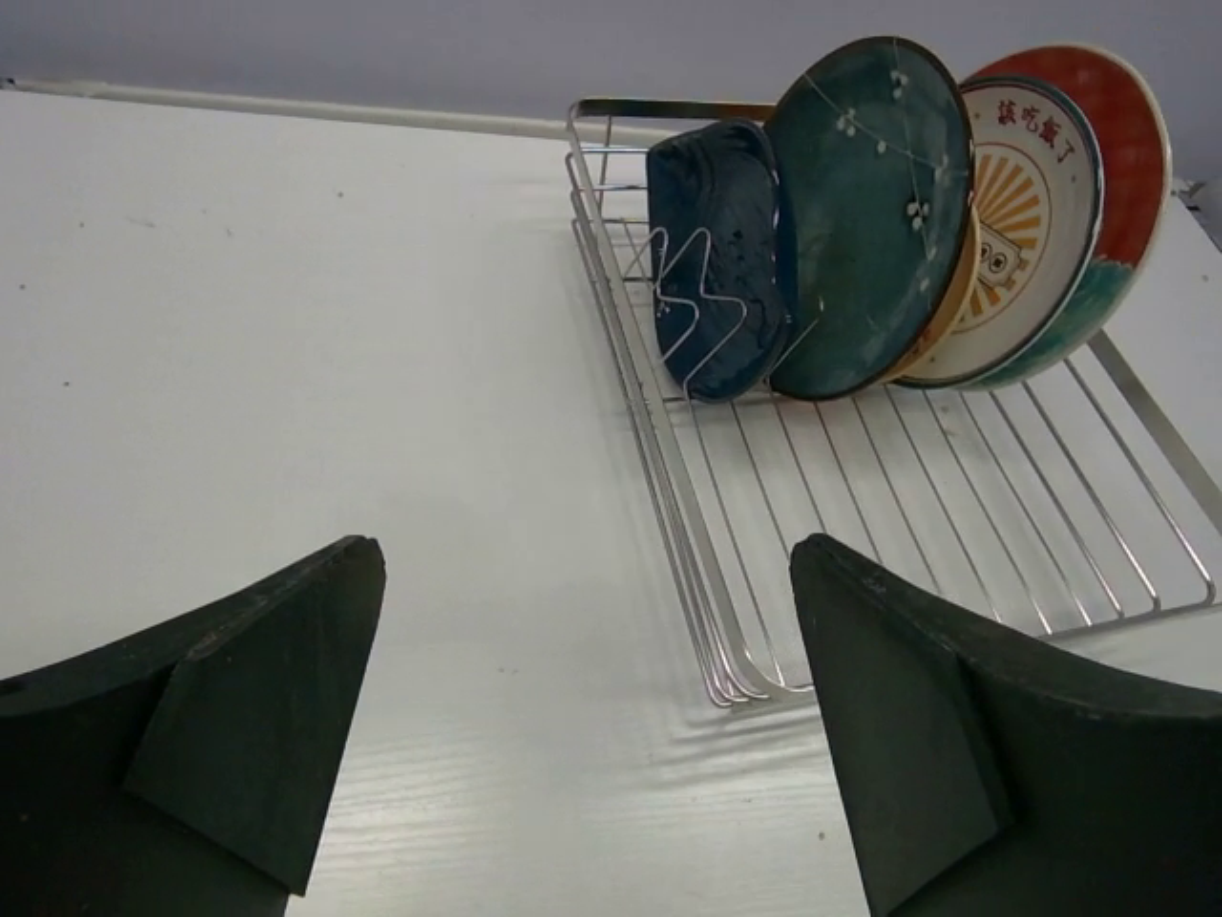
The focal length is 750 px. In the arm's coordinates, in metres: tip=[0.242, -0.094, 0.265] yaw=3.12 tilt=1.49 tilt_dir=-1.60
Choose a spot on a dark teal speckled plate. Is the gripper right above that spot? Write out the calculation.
Dark teal speckled plate: at (871, 134)
Spot straight below the gripper: (509, 798)
Error right in the image ≈ 0.171 m
Error up in the image ≈ 0.331 m
Image right, in the arm's axes = (cos(yaw), sin(yaw)) = (cos(3.12), sin(3.12)) = (-1.000, 0.022)
Image up, in the arm's axes = (-sin(yaw), cos(yaw)) = (-0.022, -1.000)
Move = error right * image right + error up * image up = 0.171 * (-1.000, 0.022) + 0.331 * (-0.022, -1.000) = (-0.178, -0.327) m
Goal = tip + move = (0.242, -0.094) + (-0.178, -0.327) = (0.064, -0.421) m
Length of the move = sqrt((-0.178)^2 + (-0.327)^2) = 0.372 m
Lined up (within 0.02 m)? 0.372 >= 0.02, so no
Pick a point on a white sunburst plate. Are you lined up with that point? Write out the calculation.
White sunburst plate: at (1037, 151)
Spot straight below the gripper: (509, 798)
Error right in the image ≈ 0.277 m
Error up in the image ≈ 0.335 m
Image right, in the arm's axes = (cos(yaw), sin(yaw)) = (cos(3.12), sin(3.12)) = (-1.000, 0.022)
Image up, in the arm's axes = (-sin(yaw), cos(yaw)) = (-0.022, -1.000)
Move = error right * image right + error up * image up = 0.277 * (-1.000, 0.022) + 0.335 * (-0.022, -1.000) = (-0.284, -0.329) m
Goal = tip + move = (0.242, -0.094) + (-0.284, -0.329) = (-0.042, -0.423) m
Length of the move = sqrt((-0.284)^2 + (-0.329)^2) = 0.435 m
Lined up (within 0.02 m)? 0.435 >= 0.02, so no
